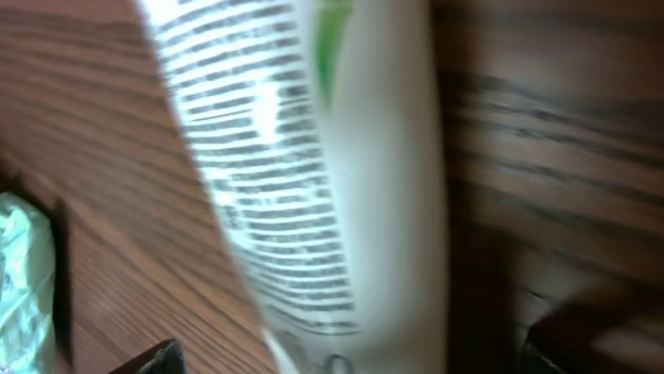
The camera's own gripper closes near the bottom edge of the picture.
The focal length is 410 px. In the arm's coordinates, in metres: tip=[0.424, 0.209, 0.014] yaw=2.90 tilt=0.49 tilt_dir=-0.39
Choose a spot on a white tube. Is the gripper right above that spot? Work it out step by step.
White tube: pixel (296, 65)
Going straight down, the gripper lands at: (348, 363)
Gap right in the picture: about -0.004 m
Gap up in the picture: about 0.065 m
Picture right, in the arm's axes = (cos(yaw), sin(yaw)) = (cos(2.90), sin(2.90)) = (-0.971, 0.239)
Picture up, in the arm's axes = (-sin(yaw), cos(yaw)) = (-0.239, -0.971)
Move = gap right * picture right + gap up * picture up = -0.004 * (-0.971, 0.239) + 0.065 * (-0.239, -0.971) = (-0.012, -0.064) m
Goal = tip + move = (0.424, 0.209) + (-0.012, -0.064) = (0.412, 0.145) m
Length of the move = sqrt((-0.012)^2 + (-0.064)^2) = 0.065 m
Lined up (within 0.02 m)? 0.065 >= 0.02, so no
